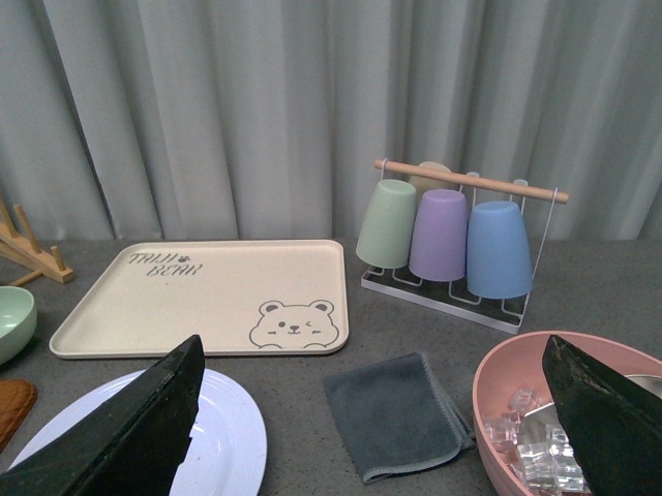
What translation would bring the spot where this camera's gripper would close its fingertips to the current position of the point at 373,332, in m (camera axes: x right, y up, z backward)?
(0.049, -0.083, -0.449)

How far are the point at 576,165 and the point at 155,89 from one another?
702 mm

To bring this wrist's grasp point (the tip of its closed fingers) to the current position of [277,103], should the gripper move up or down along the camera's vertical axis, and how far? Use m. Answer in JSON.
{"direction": "up", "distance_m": 0.255}

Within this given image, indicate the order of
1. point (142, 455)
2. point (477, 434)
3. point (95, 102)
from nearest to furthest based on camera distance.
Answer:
1. point (142, 455)
2. point (477, 434)
3. point (95, 102)

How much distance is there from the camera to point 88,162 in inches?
28.03

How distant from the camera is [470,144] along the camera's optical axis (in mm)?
726

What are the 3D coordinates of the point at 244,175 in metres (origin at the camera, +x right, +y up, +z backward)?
(-0.151, 0.135, -0.716)

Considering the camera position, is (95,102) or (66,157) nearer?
(95,102)

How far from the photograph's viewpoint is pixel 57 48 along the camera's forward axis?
0.618 m

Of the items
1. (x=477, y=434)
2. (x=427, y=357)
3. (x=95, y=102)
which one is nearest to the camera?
(x=477, y=434)

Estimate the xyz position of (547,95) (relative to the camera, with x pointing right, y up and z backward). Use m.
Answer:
(0.360, 0.262, -0.679)

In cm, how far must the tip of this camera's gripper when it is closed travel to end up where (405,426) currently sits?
35.3

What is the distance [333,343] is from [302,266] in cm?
19.5

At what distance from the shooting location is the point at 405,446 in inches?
15.45

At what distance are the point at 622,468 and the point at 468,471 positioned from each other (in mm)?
343

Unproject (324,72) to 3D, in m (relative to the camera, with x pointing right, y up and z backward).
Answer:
(-0.011, 0.283, -0.643)

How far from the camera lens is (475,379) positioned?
343 millimetres

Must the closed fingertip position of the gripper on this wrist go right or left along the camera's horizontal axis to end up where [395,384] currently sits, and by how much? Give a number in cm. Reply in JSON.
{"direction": "right", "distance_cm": 6.4}

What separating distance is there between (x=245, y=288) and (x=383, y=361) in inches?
9.76

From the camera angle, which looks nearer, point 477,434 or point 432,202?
point 477,434

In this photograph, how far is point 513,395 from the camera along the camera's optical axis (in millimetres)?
401

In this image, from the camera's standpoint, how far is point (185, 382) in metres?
0.088

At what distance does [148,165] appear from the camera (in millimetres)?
723

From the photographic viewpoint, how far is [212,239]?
77.2cm

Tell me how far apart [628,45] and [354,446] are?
68.5 cm

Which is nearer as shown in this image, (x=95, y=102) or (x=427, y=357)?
(x=427, y=357)

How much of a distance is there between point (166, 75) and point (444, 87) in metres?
0.429
